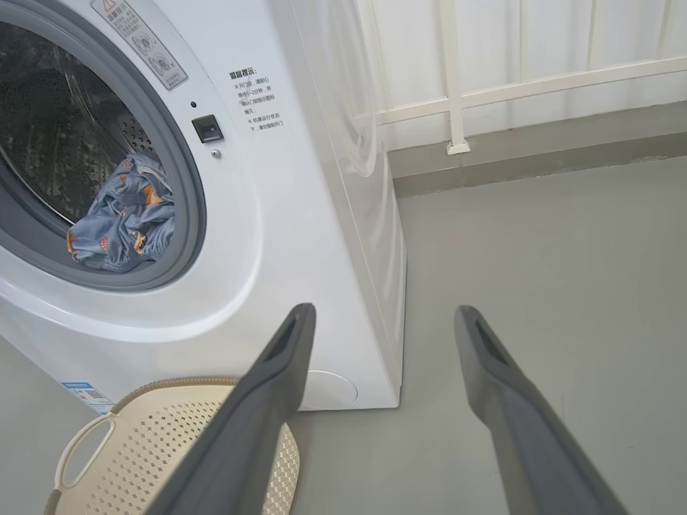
(1) distance camera pixel (413, 338)
Solution: roughly 61.1 cm
(2) Give me the depth of pixel (455, 186).
Solution: roughly 100.1 cm
(3) Work out which of pixel (283, 21) and pixel (499, 40) is closer to the camera.
Solution: pixel (283, 21)
(4) How much distance separates the camera from pixel (265, 300)?
Solution: roughly 40.3 cm
(5) Pixel (627, 267) further away than pixel (665, 89)? (Y/N)
Solution: N
